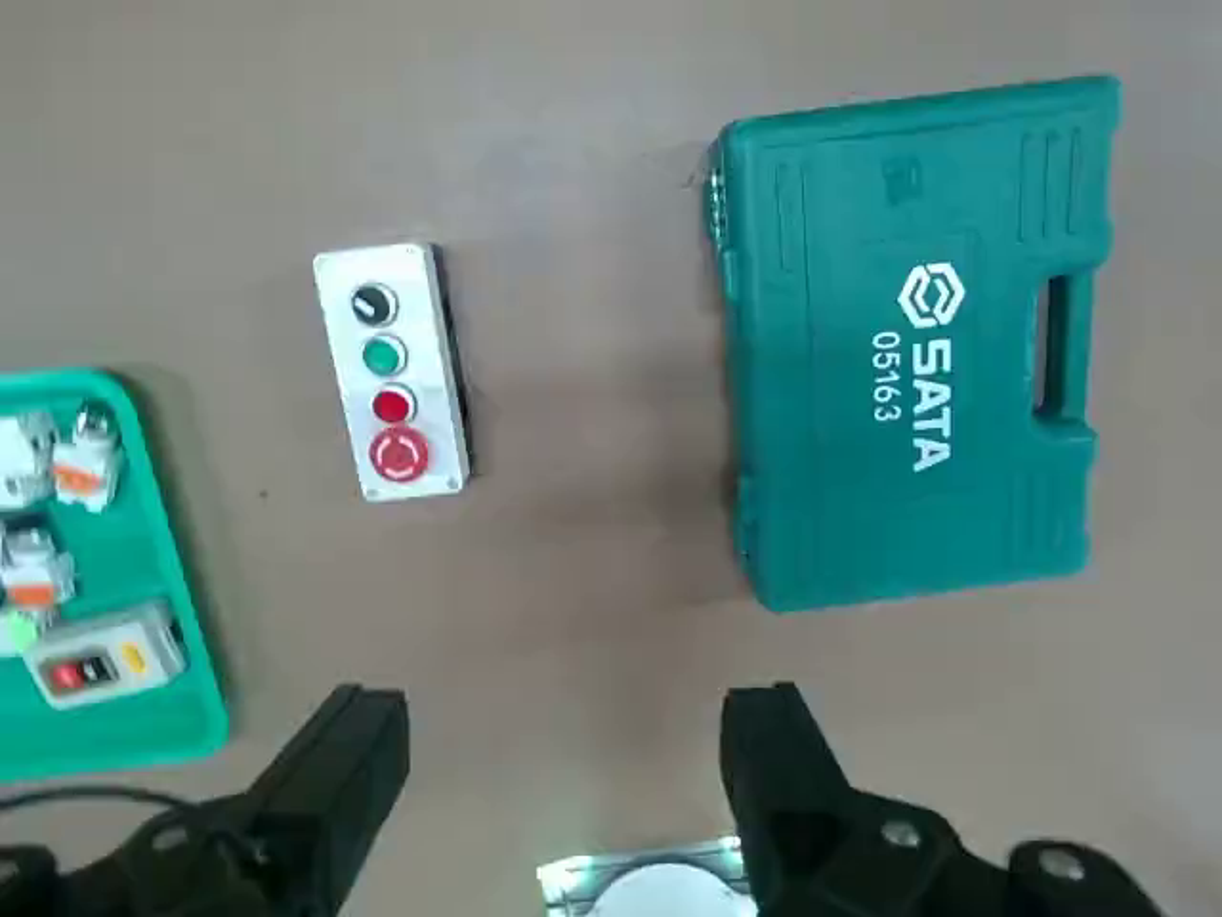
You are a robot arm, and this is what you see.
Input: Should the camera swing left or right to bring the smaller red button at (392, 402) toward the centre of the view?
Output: Left
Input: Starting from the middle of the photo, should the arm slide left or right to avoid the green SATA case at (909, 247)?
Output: Left
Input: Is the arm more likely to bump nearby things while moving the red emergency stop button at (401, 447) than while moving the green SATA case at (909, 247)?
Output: No
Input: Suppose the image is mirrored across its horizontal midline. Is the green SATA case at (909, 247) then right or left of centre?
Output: Right
